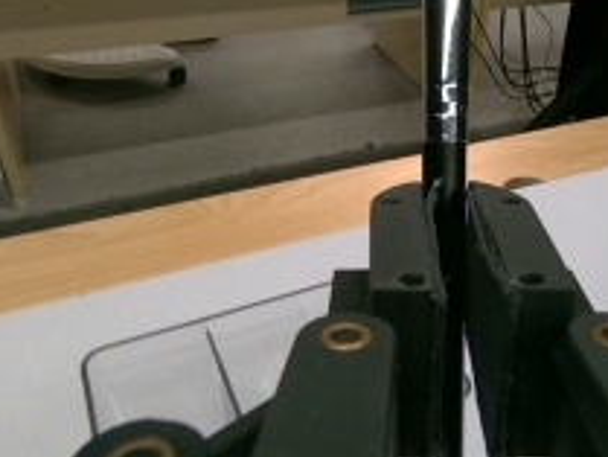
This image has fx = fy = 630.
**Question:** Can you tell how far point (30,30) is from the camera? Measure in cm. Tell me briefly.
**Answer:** 127.5 cm.

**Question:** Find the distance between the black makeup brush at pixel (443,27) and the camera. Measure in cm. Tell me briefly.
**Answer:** Looks like 8.4 cm.

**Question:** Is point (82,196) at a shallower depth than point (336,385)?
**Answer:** no

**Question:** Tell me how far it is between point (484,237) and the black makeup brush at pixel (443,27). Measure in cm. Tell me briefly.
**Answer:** About 3.0 cm.

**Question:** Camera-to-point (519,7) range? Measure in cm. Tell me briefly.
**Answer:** 161.7 cm, roughly.

